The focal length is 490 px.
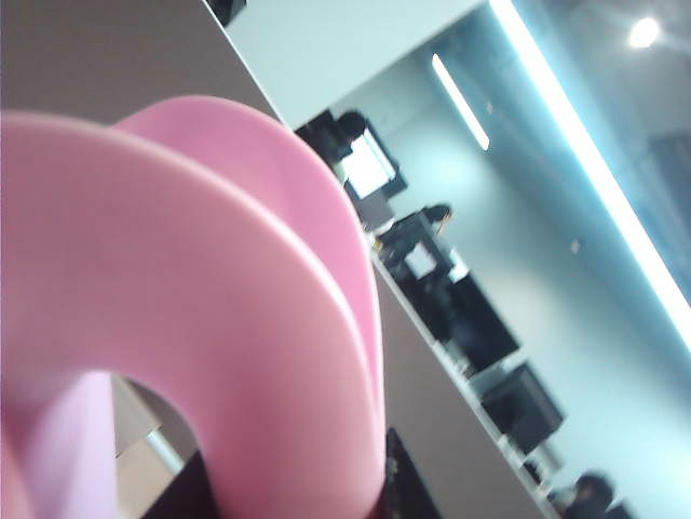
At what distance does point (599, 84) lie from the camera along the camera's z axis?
3725mm

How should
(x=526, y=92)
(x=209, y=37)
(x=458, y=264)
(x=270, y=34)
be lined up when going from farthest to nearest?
1. (x=526, y=92)
2. (x=458, y=264)
3. (x=270, y=34)
4. (x=209, y=37)

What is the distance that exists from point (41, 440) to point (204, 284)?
4.3cm

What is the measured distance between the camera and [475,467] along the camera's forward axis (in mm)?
544

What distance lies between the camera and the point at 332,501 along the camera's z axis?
8.0cm

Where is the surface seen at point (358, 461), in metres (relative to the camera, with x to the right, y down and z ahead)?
(0.001, 0.033, 0.079)

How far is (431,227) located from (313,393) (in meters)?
3.528

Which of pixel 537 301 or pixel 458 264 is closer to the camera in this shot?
pixel 458 264

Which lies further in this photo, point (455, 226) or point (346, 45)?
point (455, 226)

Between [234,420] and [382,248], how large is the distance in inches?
137.26

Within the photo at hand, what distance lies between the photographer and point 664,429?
4485mm

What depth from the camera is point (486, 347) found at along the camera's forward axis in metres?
3.579

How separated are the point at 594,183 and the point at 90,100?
462.4cm

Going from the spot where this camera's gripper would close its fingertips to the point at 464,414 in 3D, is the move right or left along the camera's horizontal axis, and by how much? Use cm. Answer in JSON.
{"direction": "right", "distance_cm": 13.2}

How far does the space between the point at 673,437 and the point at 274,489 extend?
5.522 meters

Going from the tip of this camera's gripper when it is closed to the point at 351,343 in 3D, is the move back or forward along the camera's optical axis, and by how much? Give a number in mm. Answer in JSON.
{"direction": "back", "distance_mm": 18}

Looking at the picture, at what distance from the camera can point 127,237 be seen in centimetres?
7.0

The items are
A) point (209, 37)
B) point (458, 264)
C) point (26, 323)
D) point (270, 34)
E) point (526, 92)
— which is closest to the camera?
point (26, 323)

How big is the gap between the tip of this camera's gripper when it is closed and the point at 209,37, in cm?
47.9

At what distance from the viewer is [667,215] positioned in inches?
161.63

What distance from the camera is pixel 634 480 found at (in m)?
4.453

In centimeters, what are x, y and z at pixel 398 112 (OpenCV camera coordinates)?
(46.4, -142.3, 483.1)

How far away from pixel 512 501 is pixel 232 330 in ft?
1.893

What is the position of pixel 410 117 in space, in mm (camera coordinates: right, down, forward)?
(581, -1380, 4829)

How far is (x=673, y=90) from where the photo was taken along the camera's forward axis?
319.6 centimetres

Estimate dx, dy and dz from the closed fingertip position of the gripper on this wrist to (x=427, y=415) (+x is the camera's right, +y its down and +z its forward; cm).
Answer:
(9.1, 13.4, 43.8)

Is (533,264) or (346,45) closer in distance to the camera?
(346,45)
